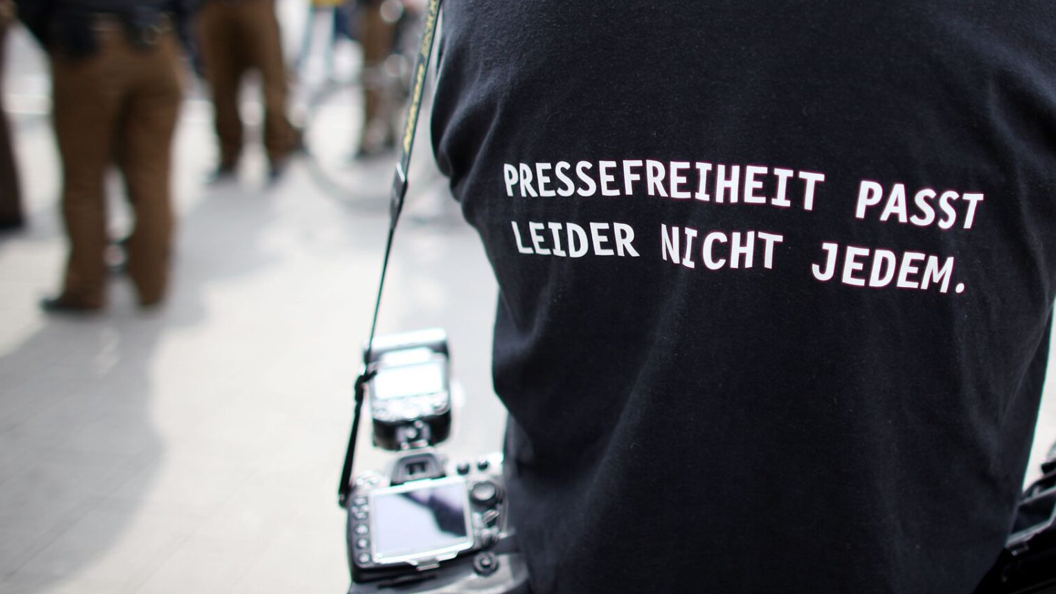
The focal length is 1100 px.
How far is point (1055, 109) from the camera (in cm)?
118.0
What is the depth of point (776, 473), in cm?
125.3
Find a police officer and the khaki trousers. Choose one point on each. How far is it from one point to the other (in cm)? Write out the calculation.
Police officer: at (104, 23), depth ≈ 351.2 cm
Khaki trousers: at (129, 138), depth ≈ 375.0 cm
Gap in the image plane ≈ 34.8 cm
Depth gap = 375.0 - 351.2 = 23.8 cm
Total distance = √(gap in the image plane² + depth gap²) = √(34.8² + 23.8²) = 42.2 cm
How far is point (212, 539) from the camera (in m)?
2.66
